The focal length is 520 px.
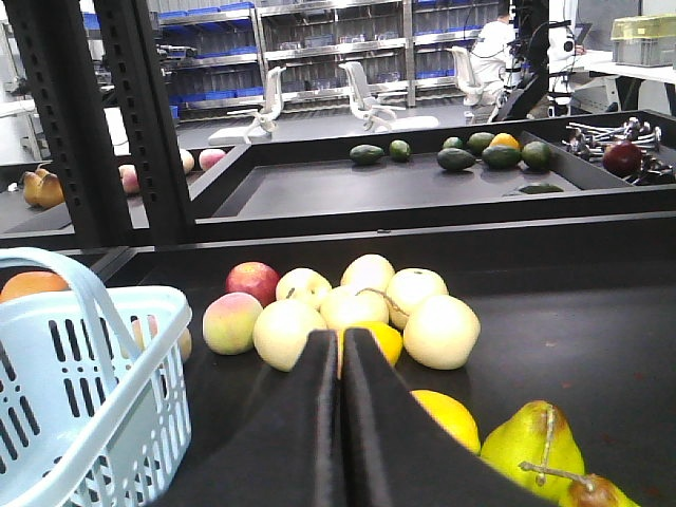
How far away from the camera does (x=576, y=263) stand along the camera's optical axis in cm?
78.9

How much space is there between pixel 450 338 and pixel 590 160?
909 millimetres

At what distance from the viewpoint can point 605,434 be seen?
1.545 feet

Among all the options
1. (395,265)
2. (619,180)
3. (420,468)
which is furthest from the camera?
(619,180)

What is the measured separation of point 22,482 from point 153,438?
16.3 cm

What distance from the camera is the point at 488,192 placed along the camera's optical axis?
1.153 metres

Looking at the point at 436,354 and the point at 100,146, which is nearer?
the point at 436,354

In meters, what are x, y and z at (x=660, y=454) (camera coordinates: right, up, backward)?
(0.274, -0.183, -0.444)

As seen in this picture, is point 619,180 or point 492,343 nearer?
point 492,343

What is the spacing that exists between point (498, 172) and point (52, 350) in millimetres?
1069

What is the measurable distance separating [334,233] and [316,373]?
817 mm

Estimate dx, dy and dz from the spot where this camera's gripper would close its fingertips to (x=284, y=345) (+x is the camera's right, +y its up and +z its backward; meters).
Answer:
(-0.057, -0.088, -0.451)

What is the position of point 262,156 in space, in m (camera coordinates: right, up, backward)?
(-0.226, 0.248, -1.600)

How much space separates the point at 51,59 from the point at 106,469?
66.2 centimetres

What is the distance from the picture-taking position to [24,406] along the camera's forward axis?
50.9 cm

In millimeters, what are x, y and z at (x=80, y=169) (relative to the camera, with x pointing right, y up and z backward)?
(-408, 109, -841)

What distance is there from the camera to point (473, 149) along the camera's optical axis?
4.736 ft

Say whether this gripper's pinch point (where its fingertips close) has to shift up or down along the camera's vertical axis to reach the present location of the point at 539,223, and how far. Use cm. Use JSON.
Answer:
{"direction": "up", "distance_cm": 5.1}

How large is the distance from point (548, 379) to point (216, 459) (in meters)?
0.551

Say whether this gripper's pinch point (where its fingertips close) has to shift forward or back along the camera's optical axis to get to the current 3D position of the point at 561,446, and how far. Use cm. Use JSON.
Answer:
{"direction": "forward", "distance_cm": 26.0}

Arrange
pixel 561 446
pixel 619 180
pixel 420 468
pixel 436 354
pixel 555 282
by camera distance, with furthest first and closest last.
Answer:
pixel 619 180 → pixel 555 282 → pixel 436 354 → pixel 561 446 → pixel 420 468

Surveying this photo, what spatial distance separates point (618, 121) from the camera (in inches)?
58.63

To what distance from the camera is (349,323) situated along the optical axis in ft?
1.970

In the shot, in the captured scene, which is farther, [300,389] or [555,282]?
[555,282]

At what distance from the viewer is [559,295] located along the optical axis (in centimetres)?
71.3

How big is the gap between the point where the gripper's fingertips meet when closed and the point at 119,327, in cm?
29.2

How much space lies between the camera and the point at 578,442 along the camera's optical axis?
466 mm
